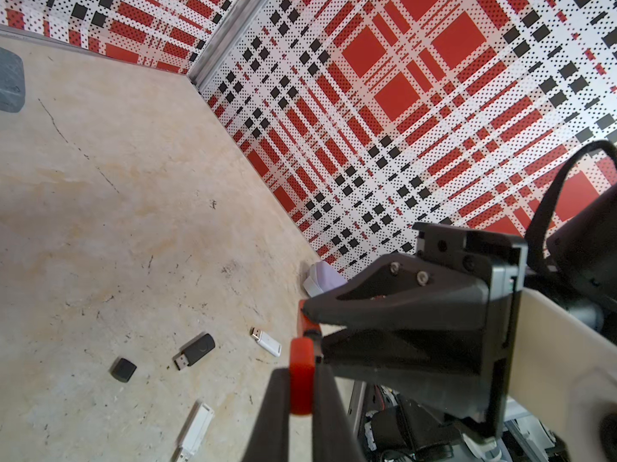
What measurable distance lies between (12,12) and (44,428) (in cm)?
51.1

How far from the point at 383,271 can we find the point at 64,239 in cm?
32.4

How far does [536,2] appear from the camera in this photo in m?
0.511

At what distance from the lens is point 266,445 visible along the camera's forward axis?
0.211 ft

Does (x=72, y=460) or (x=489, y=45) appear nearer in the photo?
(x=72, y=460)

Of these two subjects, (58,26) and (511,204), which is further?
(511,204)

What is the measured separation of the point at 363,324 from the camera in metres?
0.132

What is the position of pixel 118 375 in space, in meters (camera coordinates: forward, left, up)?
(0.269, 0.177, -0.126)

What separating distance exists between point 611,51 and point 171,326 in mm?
804

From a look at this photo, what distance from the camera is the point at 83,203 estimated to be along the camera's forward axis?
32.8cm

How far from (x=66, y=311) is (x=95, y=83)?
349 millimetres

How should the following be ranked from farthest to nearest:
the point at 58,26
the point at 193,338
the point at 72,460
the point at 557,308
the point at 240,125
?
the point at 240,125, the point at 58,26, the point at 193,338, the point at 72,460, the point at 557,308

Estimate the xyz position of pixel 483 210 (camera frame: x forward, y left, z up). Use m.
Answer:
(0.636, -0.378, 0.044)

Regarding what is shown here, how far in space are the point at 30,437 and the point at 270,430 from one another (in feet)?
0.866

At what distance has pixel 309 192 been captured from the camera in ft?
2.446

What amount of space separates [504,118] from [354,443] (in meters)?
0.684

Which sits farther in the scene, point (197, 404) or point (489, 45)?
point (489, 45)

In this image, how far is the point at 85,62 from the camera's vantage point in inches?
17.28

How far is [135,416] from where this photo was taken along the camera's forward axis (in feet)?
0.881

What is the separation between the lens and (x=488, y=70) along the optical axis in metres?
0.562

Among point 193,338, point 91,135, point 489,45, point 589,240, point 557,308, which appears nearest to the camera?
point 557,308

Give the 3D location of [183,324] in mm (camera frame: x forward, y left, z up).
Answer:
(349, 152, -105)

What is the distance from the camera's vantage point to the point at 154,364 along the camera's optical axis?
0.302 m
